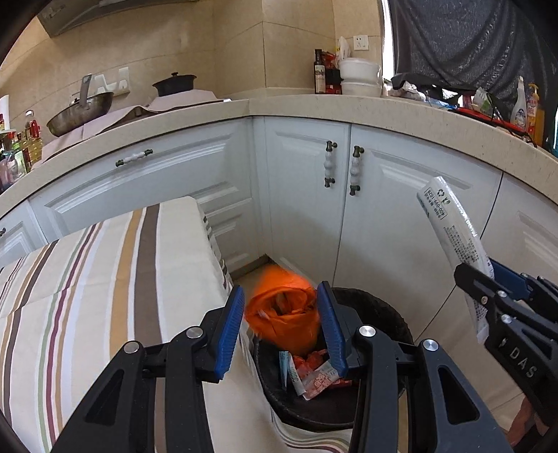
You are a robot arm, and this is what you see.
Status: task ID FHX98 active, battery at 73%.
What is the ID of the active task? The active task ID is FHX98.
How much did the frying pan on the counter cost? Can't tell from the photo.
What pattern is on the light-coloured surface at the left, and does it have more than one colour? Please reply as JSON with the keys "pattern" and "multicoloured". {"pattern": "stripes", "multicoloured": true}
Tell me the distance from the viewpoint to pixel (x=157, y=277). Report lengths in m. 0.22
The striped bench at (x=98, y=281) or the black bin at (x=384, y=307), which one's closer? striped bench
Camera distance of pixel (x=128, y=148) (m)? 0.49
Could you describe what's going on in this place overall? This is a kitchen with pale cabinets and a curved countertop holding pans, bottles and other items. A dark gripper is holding an orange-red object above a round black container with wrappers in it. A striped surface fills the left side, and another dark gripper is at the right holding a silvery, wrapper-like item.
